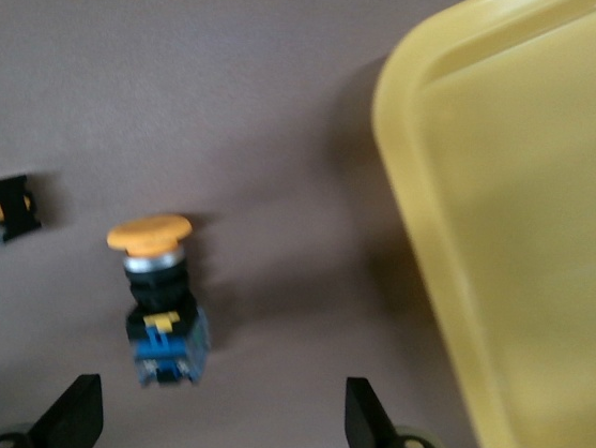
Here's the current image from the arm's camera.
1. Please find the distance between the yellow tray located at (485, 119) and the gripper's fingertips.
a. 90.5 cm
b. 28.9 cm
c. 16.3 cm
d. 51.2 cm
c
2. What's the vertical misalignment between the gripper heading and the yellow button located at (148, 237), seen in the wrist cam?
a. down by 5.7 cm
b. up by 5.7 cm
b
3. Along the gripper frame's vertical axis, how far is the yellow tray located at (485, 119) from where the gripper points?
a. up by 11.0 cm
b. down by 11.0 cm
a
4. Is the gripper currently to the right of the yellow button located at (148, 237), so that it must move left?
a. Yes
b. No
a
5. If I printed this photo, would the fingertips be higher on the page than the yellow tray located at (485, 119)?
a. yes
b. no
b
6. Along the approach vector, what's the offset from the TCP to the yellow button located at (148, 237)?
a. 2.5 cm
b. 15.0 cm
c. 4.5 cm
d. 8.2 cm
a
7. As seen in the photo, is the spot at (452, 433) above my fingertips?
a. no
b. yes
a
